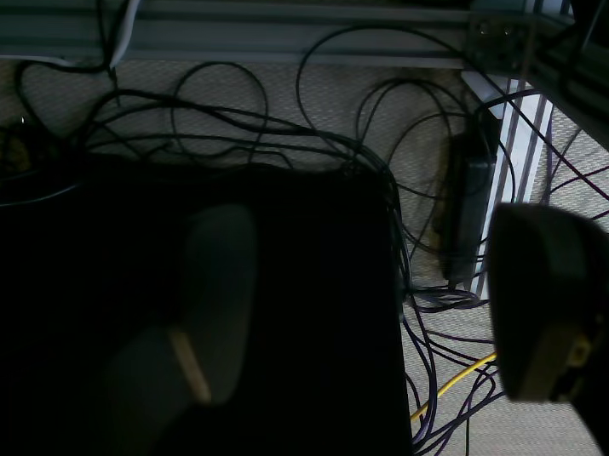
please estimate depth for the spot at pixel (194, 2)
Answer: 572 mm
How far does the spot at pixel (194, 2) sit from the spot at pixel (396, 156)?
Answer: 301 mm
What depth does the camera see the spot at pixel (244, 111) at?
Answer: 646 mm
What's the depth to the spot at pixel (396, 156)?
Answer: 643 mm
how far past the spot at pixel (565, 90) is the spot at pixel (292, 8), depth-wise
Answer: 229 mm
